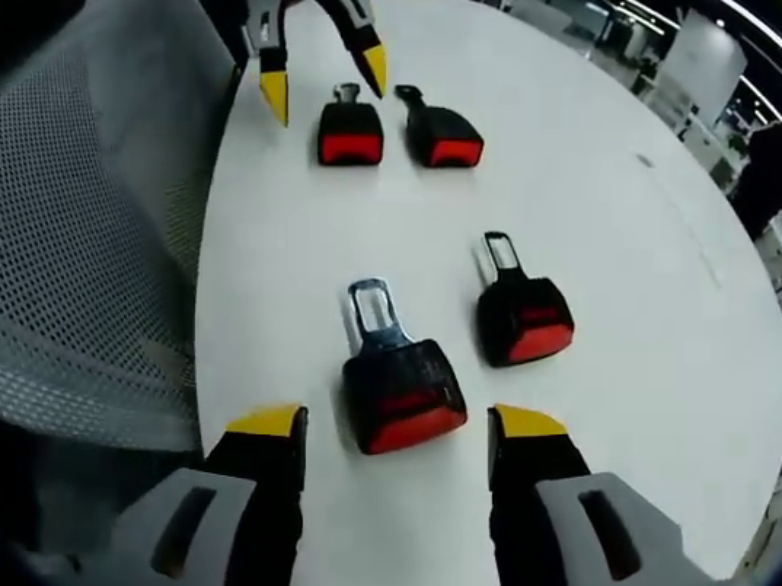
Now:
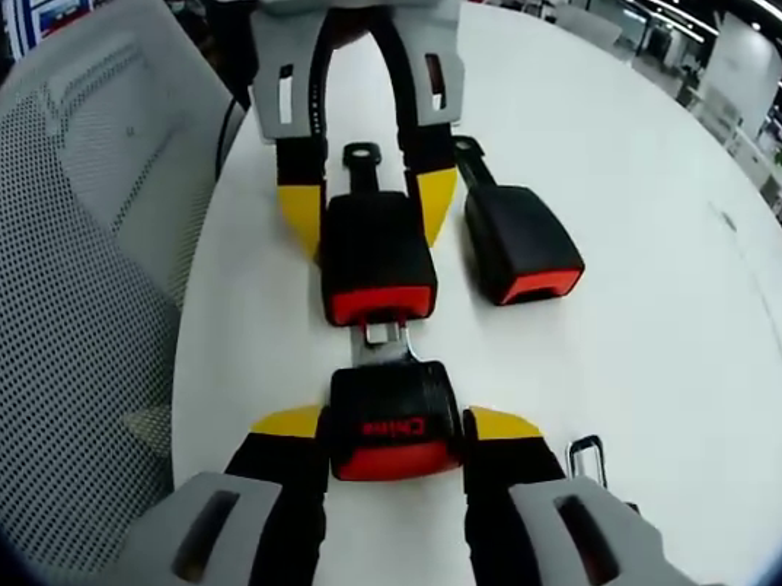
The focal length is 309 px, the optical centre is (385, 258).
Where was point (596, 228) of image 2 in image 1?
[506, 139]
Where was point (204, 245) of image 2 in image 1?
[221, 144]
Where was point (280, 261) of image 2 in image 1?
[280, 147]
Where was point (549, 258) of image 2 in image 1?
[460, 134]
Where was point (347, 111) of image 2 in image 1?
[319, 69]
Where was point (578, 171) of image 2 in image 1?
[496, 108]
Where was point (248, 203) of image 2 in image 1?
[252, 120]
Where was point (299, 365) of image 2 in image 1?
[298, 197]
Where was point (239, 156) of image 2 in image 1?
[240, 96]
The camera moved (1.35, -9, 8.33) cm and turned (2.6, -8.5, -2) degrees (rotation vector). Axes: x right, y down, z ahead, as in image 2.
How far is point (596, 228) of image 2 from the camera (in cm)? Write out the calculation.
Match in image 1: (506, 139)
Lens distortion: too large to triangulate
Estimated depth ≈ 20.7 cm
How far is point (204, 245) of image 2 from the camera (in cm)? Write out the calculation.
Match in image 1: (221, 144)
Lens distortion: too large to triangulate
Estimated depth ≈ 18.6 cm
